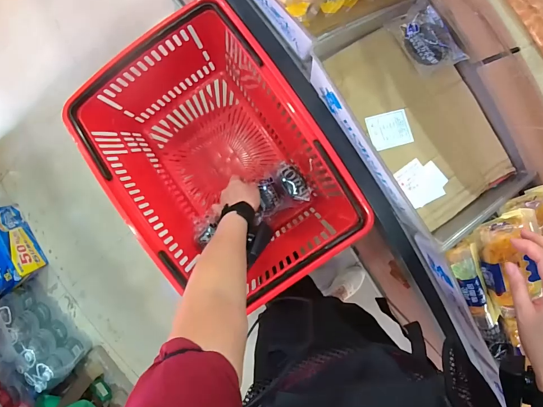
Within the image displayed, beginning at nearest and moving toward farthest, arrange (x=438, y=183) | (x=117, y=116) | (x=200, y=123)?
1. (x=438, y=183)
2. (x=117, y=116)
3. (x=200, y=123)

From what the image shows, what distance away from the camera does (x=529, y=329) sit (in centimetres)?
23.8

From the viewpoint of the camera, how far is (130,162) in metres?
0.610

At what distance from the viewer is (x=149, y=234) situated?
0.532 meters

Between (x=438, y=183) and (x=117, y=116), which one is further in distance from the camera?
(x=117, y=116)

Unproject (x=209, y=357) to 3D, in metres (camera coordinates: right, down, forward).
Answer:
(-0.052, 0.120, 0.253)

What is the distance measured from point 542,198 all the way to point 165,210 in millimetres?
619

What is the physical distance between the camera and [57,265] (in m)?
1.302

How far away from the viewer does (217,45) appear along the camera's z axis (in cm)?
60.7

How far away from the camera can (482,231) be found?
380mm

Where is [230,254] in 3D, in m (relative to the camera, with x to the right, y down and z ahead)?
(-0.049, 0.060, 0.411)

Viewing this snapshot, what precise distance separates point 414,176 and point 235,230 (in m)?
0.261

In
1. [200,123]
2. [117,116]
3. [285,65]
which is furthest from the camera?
[200,123]

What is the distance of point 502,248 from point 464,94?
24.0cm

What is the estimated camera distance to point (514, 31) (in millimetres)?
273

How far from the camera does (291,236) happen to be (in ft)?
2.232

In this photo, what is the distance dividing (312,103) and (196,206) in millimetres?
370

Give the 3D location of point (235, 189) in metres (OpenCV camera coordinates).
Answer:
(-0.061, -0.025, 0.588)

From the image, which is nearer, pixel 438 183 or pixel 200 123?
pixel 438 183

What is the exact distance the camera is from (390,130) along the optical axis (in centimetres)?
46.7

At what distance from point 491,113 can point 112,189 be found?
1.945 feet

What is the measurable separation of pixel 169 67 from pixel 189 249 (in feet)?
1.137
